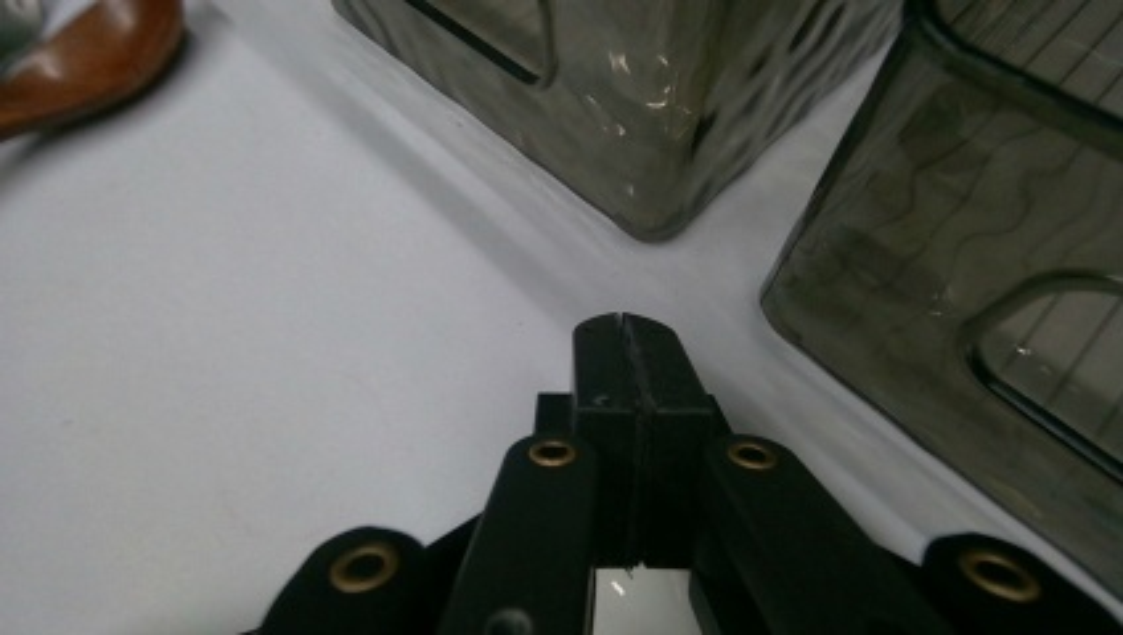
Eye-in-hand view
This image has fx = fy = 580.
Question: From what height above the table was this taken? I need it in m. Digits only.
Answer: 0.126

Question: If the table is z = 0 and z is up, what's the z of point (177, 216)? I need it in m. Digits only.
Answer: 0.000

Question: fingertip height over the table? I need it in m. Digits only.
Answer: 0.022

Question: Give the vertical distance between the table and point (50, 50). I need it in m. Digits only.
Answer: 0.015

